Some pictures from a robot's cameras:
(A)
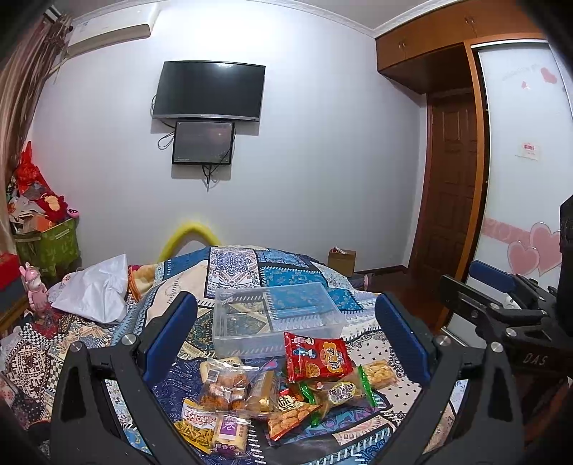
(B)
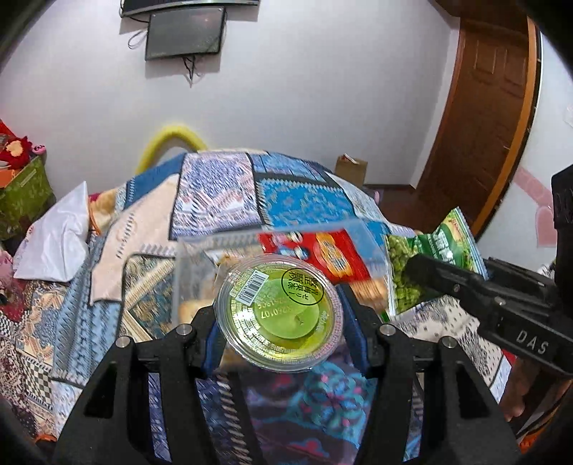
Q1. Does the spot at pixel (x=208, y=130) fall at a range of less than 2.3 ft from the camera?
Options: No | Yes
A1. No

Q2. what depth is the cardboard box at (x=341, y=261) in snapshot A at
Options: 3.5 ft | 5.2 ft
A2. 5.2 ft

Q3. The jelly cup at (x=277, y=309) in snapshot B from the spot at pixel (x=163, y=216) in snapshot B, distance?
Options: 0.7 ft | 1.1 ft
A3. 1.1 ft

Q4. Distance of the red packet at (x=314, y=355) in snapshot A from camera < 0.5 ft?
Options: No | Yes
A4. No

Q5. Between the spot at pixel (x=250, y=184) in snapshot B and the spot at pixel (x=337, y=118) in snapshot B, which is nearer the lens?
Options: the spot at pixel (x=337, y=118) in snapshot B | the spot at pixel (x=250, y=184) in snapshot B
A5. the spot at pixel (x=250, y=184) in snapshot B

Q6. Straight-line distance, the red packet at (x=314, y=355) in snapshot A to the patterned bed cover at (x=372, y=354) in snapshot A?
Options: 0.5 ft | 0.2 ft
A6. 0.5 ft

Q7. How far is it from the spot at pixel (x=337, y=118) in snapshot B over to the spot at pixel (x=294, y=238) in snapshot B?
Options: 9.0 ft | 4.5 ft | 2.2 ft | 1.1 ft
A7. 4.5 ft

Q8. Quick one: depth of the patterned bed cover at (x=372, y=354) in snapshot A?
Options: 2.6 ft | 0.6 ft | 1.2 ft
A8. 1.2 ft

